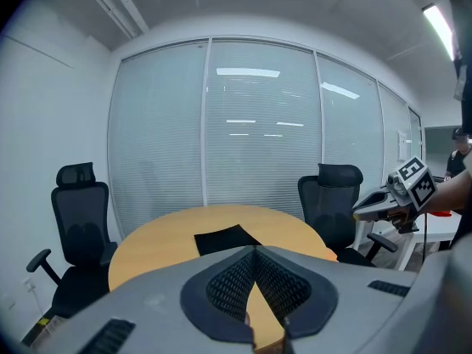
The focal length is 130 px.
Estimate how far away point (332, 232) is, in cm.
78.6
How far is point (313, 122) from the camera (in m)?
1.027
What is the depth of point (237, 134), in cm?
98.5
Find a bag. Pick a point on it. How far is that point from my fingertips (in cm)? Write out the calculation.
Where the fingertips would meet: at (258, 242), depth ≈ 11.0 cm
Bag: at (227, 239), depth ≈ 54.0 cm
Forward = object depth - fingertip depth = 54.0 - 11.0 = 43.0 cm
Right of the fingertips ≈ -10.7 cm
Down from the fingertips ≈ 19.9 cm
Total distance = √(forward² + right² + down²) = √(43.0² + (-10.7)² + 19.9²) = 48.6 cm
